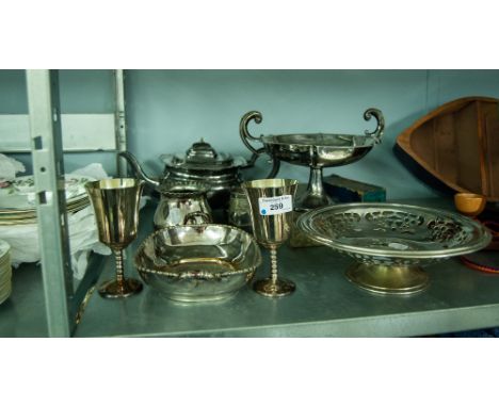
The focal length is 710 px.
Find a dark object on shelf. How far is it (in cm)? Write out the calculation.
Pixel: (353, 190)
Endpoints: (324, 184), (385, 196)
Apparent span = √((385 − 324)² + (196 − 184)²) = 62 px
Actual span ≈ 10.8 cm
Distance from the camera = focal length × actual span ÷ apparent span = 710 × 10.8 ÷ 62 = 123.7 cm
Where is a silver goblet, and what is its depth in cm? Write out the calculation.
Pixel: (116, 226)
Endpoints: (114, 179), (121, 297)
Apparent span = √((121 − 114)² + (297 − 179)²) = 118 px
Actual span ≈ 15.9 cm
Distance from the camera = focal length × actual span ÷ apparent span = 710 × 15.9 ÷ 118 = 95.7 cm
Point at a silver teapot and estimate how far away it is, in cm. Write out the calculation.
Pixel: (203, 171)
Endpoints: (119, 153), (275, 173)
Apparent span = √((275 − 119)² + (173 − 153)²) = 157 px
Actual span ≈ 26.6 cm
Distance from the camera = focal length × actual span ÷ apparent span = 710 × 26.6 ÷ 157 = 120.3 cm
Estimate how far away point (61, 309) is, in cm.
85.9
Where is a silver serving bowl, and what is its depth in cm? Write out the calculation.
Pixel: (393, 240)
Endpoints: (298, 225), (487, 244)
Apparent span = √((487 − 298)² + (244 − 225)²) = 190 px
Actual span ≈ 28.1 cm
Distance from the camera = focal length × actual span ÷ apparent span = 710 × 28.1 ÷ 190 = 105.0 cm
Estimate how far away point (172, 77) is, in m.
1.319
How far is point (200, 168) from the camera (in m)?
1.182
